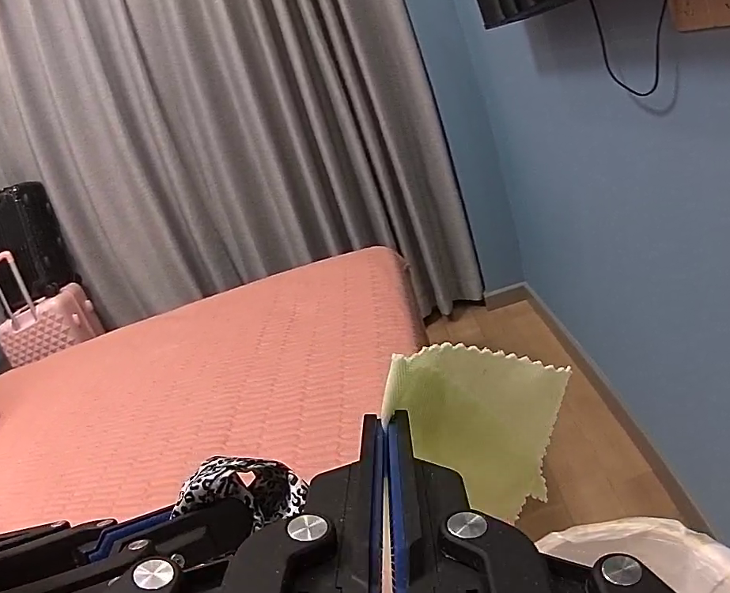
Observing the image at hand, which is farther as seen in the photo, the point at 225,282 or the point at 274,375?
the point at 225,282

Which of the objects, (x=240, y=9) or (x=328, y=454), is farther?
(x=240, y=9)

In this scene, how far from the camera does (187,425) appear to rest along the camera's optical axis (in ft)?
2.630

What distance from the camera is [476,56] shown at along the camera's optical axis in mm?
1407

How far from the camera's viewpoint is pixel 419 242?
1.756 metres

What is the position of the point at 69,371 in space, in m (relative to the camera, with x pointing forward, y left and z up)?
(1.270, 0.892, -0.216)

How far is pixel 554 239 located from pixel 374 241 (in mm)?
664

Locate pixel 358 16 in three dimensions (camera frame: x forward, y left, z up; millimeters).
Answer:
(1456, 29, 939)

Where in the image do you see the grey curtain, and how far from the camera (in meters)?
(194, 99), 1.549 meters

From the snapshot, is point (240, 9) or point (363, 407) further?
point (240, 9)

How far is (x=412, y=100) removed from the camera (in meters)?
1.577

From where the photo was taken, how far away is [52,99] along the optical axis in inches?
59.14

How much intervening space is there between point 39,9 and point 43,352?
137.0 centimetres

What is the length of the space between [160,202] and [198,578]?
1.807 metres

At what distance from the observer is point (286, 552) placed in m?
0.069

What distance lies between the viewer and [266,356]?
3.127ft

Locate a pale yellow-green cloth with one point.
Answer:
(479,423)

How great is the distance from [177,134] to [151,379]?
989mm

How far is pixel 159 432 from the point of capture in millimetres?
807
